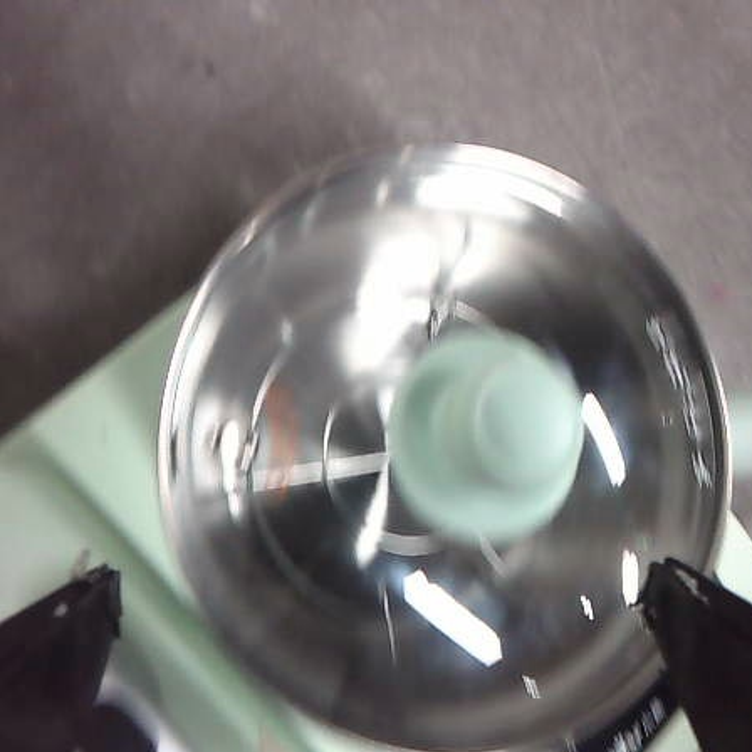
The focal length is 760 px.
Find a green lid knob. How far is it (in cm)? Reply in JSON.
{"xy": [484, 420], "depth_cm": 16.1}
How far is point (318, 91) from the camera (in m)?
0.36
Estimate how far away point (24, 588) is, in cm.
22.4
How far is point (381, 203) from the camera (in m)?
0.21
